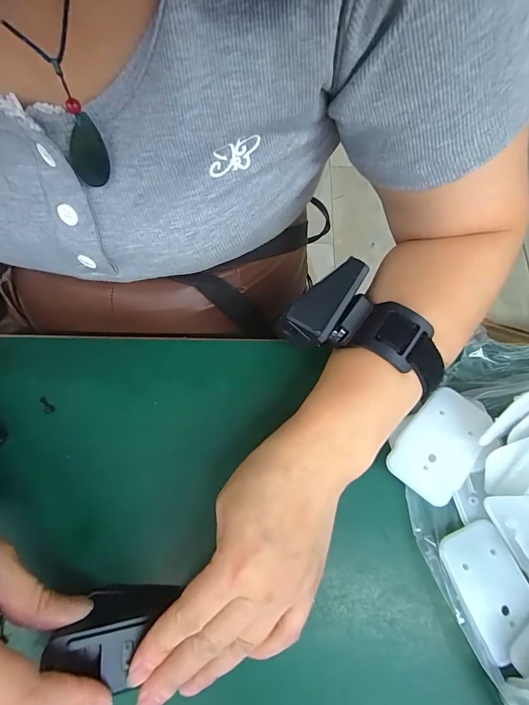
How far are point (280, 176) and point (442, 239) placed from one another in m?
0.108

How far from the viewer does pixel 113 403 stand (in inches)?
10.61

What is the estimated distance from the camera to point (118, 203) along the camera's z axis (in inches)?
7.62

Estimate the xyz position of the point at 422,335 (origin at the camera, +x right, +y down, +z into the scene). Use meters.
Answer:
(0.093, -0.010, 0.212)

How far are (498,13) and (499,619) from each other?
0.972 feet

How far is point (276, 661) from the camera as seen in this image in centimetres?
21.4

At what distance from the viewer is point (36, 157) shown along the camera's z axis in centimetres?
18.0

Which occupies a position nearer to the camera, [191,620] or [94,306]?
[191,620]

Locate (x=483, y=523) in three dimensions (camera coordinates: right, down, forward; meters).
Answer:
(0.137, 0.107, 0.226)

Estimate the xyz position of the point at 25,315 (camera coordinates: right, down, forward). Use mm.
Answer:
(-251, -39, 379)

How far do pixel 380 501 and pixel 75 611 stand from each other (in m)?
0.188

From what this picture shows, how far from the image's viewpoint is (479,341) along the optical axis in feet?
0.804

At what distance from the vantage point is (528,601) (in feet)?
0.694

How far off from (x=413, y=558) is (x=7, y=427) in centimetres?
28.9

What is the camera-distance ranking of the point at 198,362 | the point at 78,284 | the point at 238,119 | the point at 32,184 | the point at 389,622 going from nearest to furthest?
1. the point at 238,119
2. the point at 32,184
3. the point at 389,622
4. the point at 198,362
5. the point at 78,284

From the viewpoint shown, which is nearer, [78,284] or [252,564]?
[252,564]

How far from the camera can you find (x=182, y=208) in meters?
0.201

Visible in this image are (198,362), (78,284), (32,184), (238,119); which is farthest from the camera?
(78,284)

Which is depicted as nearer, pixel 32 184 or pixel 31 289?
pixel 32 184

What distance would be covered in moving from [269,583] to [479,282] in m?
0.211

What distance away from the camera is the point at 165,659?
184 millimetres

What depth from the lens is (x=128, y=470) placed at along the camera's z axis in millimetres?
251

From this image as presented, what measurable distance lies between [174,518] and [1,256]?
0.667 ft
